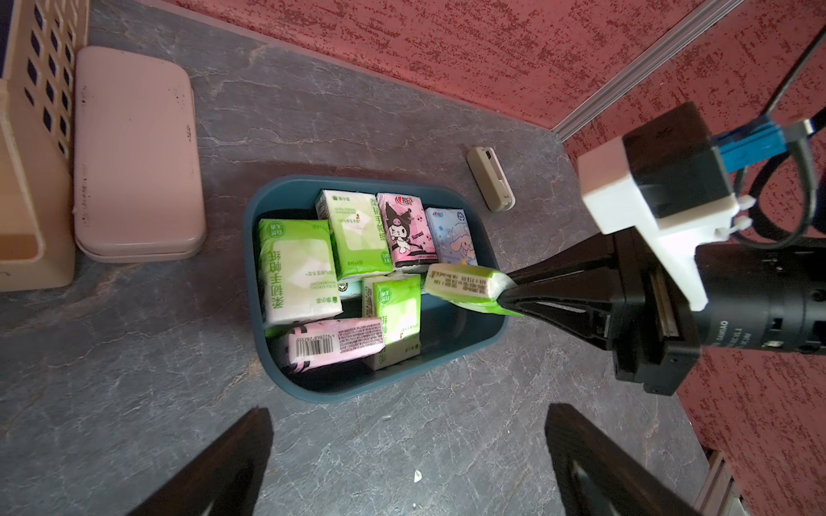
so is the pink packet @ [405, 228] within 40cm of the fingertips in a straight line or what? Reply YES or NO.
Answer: YES
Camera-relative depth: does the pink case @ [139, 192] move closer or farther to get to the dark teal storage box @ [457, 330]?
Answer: farther
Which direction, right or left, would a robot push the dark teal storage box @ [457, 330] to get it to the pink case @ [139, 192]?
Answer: left
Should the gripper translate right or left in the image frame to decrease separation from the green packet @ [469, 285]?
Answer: right
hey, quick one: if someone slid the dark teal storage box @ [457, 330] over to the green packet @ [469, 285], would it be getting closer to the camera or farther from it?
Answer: closer
